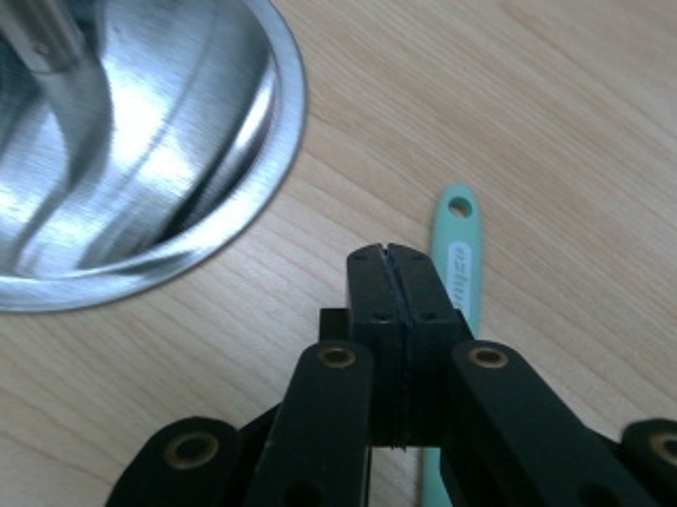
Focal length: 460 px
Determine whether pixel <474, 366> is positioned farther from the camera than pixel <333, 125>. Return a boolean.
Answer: false
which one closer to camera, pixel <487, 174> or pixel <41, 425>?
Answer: pixel <41, 425>
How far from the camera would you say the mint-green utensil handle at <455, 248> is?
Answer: around 0.134 m
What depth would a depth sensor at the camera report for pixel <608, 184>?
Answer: around 0.152 m
